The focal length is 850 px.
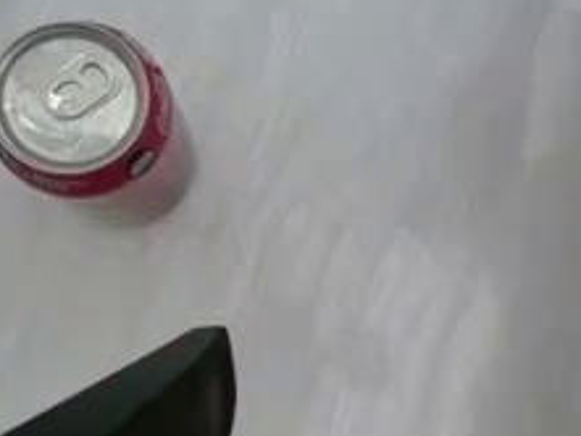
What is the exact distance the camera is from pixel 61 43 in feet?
1.06

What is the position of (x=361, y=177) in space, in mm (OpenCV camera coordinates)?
(39, -22, 448)

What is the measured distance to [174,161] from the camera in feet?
1.24

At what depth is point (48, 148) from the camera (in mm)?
319

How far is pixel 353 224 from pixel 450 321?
2.84 inches

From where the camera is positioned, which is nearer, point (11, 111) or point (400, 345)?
point (11, 111)

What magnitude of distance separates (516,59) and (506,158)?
0.06 m

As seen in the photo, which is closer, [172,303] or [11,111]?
[11,111]

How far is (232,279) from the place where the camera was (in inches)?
17.36

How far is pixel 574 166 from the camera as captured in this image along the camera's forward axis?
0.45m

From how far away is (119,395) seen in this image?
0.09 metres

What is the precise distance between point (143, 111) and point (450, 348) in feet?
0.68

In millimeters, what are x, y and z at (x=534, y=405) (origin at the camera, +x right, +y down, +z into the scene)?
(129, 99, 433)

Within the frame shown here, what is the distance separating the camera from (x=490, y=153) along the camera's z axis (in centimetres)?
44.9

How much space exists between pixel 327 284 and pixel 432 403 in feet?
0.27

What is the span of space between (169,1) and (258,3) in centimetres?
4.6

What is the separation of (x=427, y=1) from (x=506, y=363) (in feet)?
0.66

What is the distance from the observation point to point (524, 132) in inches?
17.75

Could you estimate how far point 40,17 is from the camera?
18.02 inches

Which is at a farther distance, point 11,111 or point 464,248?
point 464,248

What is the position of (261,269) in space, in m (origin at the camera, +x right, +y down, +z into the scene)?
(-0.013, 0.026, 0.442)
